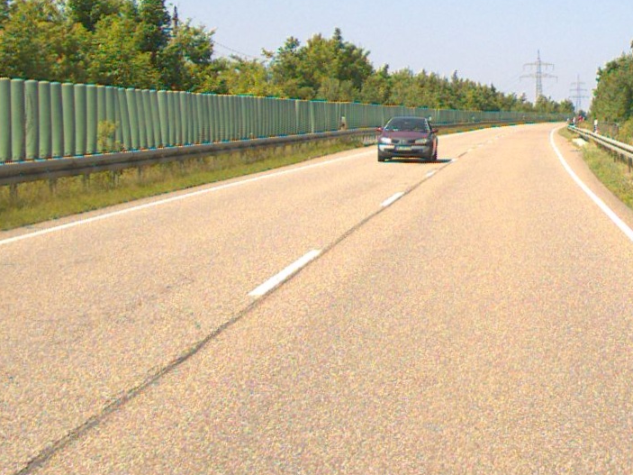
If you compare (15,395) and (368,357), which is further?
(368,357)

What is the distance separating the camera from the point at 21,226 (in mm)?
19758

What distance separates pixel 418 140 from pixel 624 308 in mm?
36625

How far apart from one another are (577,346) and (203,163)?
27.7 metres

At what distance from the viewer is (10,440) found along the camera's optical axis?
7134 mm

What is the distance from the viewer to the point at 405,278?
13.6 metres

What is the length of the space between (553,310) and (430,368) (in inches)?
107

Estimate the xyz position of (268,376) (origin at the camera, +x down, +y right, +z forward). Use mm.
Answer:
(772, -266, 8772)

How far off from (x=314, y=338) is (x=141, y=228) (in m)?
9.48

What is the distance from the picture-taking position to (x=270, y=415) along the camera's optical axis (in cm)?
757

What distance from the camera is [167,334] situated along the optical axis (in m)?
10.3

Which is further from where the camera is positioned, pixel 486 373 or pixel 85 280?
pixel 85 280

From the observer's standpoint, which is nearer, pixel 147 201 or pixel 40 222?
pixel 40 222

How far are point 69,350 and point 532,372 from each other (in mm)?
3054

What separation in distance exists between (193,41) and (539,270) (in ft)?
160

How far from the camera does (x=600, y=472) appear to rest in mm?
6239

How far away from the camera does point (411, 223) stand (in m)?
19.9

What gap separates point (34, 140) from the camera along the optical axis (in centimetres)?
2436

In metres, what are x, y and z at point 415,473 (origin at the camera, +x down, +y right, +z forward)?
(0.95, 0.42, 6.28)

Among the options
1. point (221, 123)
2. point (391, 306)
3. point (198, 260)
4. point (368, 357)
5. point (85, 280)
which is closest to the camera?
point (368, 357)

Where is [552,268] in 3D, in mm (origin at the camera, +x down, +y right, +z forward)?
(307, 2335, 14374)

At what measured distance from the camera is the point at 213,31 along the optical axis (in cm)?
6222

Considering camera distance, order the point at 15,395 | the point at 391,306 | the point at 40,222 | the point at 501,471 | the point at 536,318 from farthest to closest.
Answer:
1. the point at 40,222
2. the point at 391,306
3. the point at 536,318
4. the point at 15,395
5. the point at 501,471
